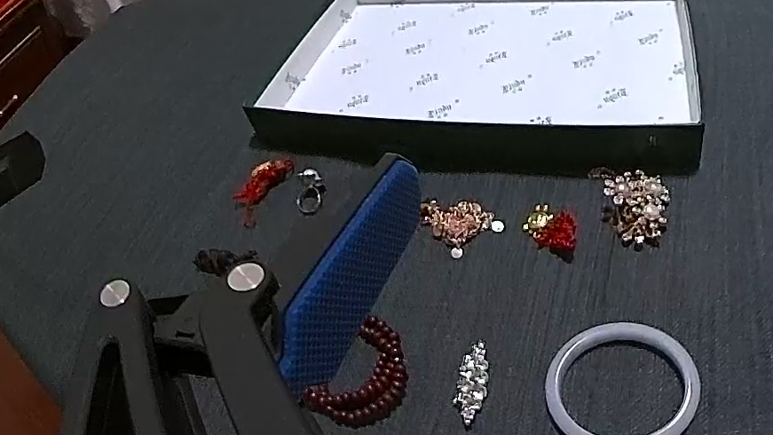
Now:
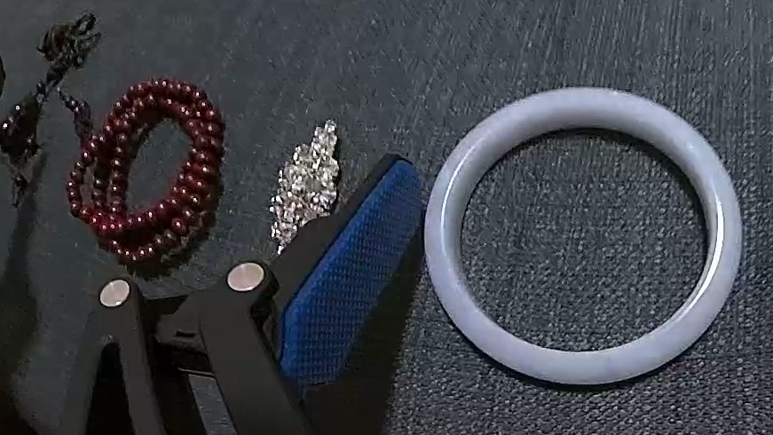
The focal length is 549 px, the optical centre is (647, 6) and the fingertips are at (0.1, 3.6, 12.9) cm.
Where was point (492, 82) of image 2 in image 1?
[568, 320]
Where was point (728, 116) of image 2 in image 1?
[693, 332]
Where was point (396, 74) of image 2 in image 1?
[511, 315]
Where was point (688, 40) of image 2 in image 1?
[672, 293]
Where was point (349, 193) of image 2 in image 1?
[495, 378]
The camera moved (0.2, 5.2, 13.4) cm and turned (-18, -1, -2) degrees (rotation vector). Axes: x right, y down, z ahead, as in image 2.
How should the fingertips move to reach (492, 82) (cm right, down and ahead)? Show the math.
In image 1: (568, 320)
Lens distortion: too large to triangulate
Depth by eye ~ 14.1 cm
Right of the camera = (x - centre x) * depth / focal length = (492 - 647) * 14.1 / 549 = -4.0 cm
Down from the camera = (y - centre y) * depth / focal length = (82 - 6) * 14.1 / 549 = 2.0 cm
From the fingertips = (right, down, depth) - fingertips = (-4.0, 2.0, 14.1) - (0.1, 3.6, 12.9) = (-4.1, -1.6, 1.2) cm
If I closed now, would that point be between the fingertips? no
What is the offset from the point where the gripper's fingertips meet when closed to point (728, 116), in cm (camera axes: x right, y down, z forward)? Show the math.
In image 1: (693, 332)
Lens distortion: too large to triangulate
Depth by eye ~ 13.5 cm
Right of the camera = (x - centre x) * depth / focal length = (728 - 647) * 13.5 / 549 = 2.0 cm
Down from the camera = (y - centre y) * depth / focal length = (116 - 6) * 13.5 / 549 = 2.7 cm
From the fingertips = (right, down, depth) - fingertips = (2.0, 2.7, 13.5) - (0.1, 3.6, 12.9) = (1.9, -0.9, 0.6) cm
If I closed now, would that point be between the fingertips? maybe
